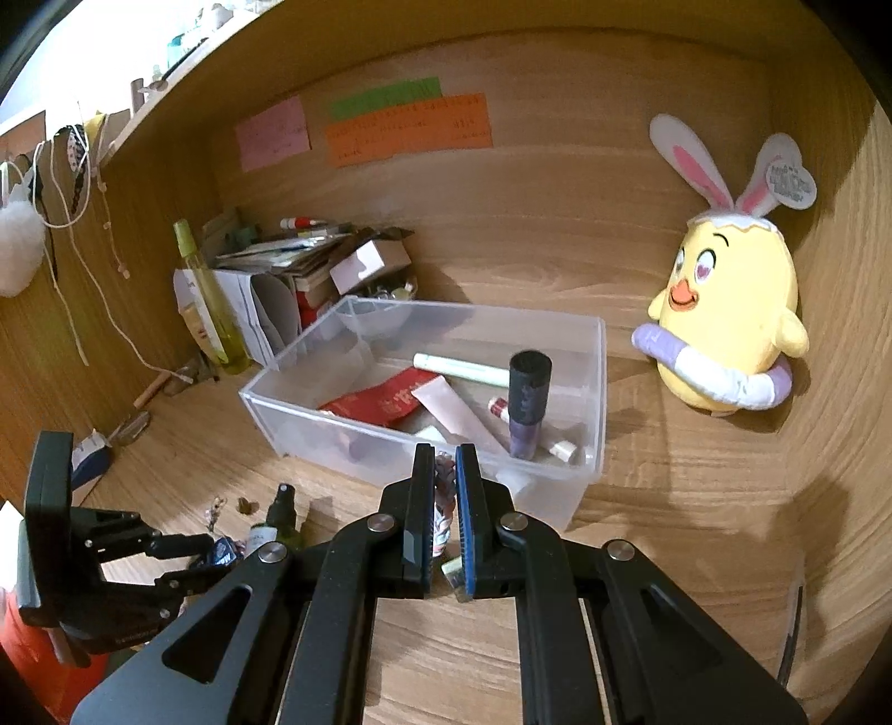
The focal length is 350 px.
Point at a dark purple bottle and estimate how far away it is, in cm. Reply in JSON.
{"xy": [531, 366], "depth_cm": 19.9}
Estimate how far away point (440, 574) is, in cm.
19.1
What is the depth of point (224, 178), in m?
0.43
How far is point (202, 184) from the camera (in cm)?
41.6
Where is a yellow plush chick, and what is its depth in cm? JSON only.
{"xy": [729, 298], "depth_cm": 18.2}
